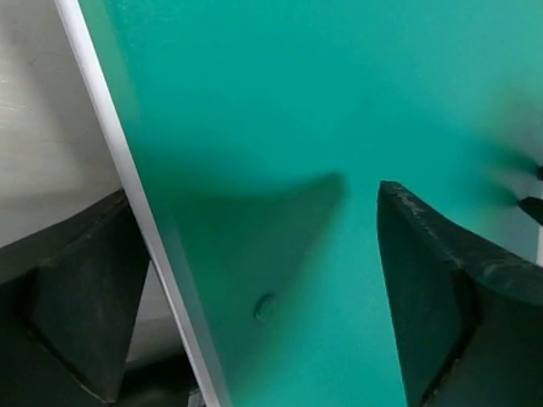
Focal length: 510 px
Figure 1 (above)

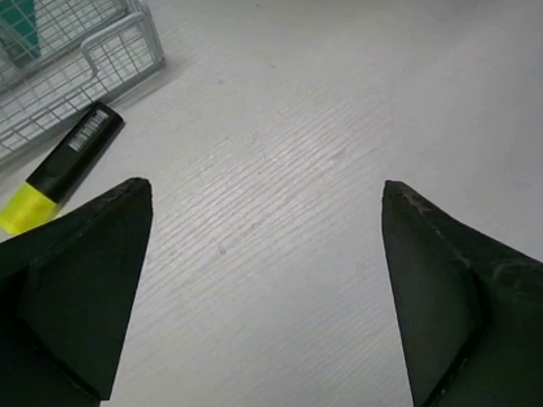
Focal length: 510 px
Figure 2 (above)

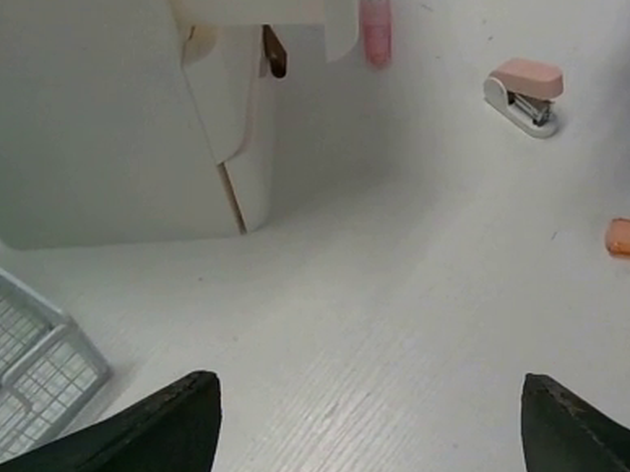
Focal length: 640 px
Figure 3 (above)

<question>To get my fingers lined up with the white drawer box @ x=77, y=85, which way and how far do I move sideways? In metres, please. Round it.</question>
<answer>Left by 0.16 m</answer>
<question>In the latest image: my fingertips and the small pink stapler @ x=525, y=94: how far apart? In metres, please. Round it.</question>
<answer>0.40 m</answer>
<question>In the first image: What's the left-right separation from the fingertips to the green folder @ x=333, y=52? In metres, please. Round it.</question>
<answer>Right by 0.02 m</answer>
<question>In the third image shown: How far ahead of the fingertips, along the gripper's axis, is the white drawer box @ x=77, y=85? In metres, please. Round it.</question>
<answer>0.22 m</answer>
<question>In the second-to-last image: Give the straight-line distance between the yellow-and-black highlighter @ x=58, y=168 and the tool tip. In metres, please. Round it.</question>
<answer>0.24 m</answer>
